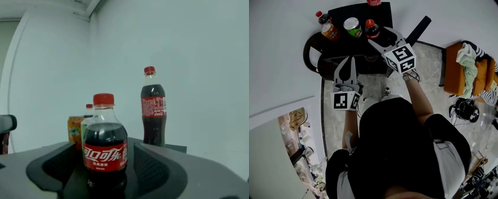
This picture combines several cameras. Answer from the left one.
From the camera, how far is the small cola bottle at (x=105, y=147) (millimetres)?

88 mm

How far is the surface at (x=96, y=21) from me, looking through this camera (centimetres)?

104.2 cm

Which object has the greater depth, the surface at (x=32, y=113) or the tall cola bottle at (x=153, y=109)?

The surface at (x=32, y=113)

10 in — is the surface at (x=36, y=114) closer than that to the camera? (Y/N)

N

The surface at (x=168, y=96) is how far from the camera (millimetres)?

513 mm

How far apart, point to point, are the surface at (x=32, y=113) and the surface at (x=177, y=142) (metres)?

1.164 m

